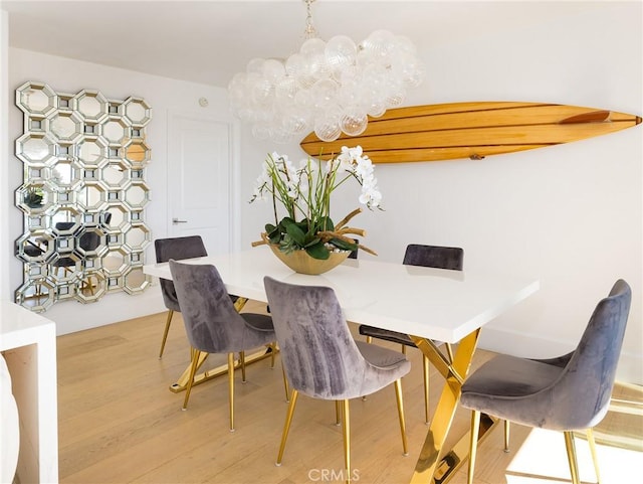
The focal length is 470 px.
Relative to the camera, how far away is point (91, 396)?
9.32 ft

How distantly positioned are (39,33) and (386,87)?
8.75 feet

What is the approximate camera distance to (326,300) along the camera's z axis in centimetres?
177

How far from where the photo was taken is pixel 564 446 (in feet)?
7.79

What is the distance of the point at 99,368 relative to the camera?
10.8ft

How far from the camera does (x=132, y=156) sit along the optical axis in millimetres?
4465

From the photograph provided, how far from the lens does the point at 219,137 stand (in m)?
5.30

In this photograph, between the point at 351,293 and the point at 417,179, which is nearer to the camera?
the point at 351,293

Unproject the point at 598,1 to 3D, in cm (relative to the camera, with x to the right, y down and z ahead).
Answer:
(177, -153, 298)

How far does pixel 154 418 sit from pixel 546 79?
343cm

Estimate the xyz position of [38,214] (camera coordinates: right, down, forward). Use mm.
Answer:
(-2353, -226, 3889)

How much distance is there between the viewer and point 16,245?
3832 millimetres

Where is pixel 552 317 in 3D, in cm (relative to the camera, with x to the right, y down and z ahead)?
(172, 56, 349)

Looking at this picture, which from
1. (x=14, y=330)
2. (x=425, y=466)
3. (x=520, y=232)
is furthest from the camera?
(x=520, y=232)

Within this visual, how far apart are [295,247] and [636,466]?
1939mm

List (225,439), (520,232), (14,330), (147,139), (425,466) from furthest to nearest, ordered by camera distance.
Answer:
1. (147,139)
2. (520,232)
3. (225,439)
4. (425,466)
5. (14,330)

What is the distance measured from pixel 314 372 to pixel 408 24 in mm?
2600

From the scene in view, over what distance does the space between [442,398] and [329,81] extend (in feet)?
5.45

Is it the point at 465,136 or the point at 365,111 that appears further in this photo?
the point at 465,136

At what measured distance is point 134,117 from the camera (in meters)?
4.45

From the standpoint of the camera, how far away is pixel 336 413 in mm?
2629

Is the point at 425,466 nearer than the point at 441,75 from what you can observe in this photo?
Yes

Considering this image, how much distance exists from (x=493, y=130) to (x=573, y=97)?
1.84ft
